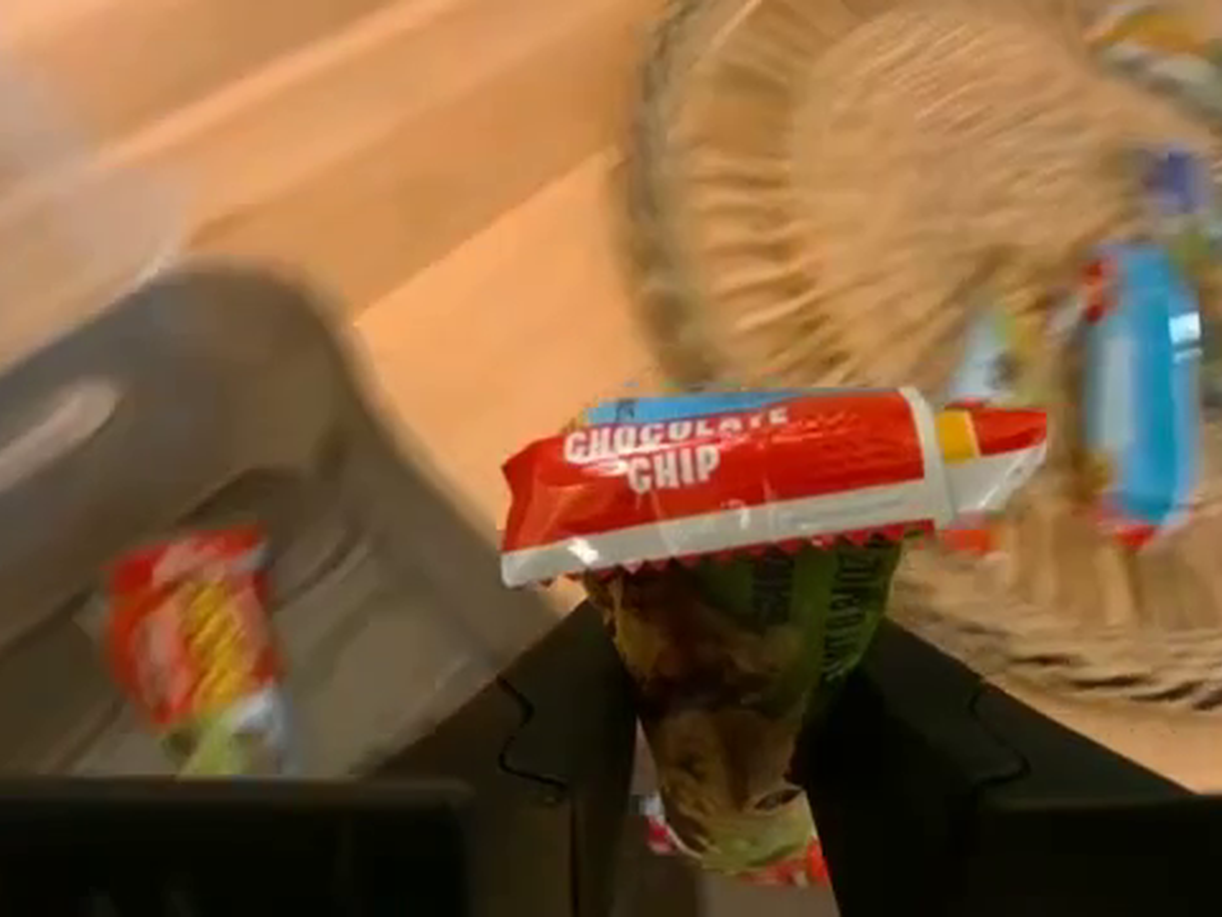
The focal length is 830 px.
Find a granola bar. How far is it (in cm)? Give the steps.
Position in the image: (765, 472)
Opposite edges: (509, 501), (1044, 426)
Apparent span = sqrt((1044 - 509)^2 + (501 - 426)^2) = 540 px
True span ≈ 4.1 cm
Distance from the camera = focal length * true span / apparent span = 830 * 4.1 / 540 = 6.3 cm
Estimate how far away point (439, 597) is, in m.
0.238
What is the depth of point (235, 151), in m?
0.275
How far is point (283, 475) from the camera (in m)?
0.235
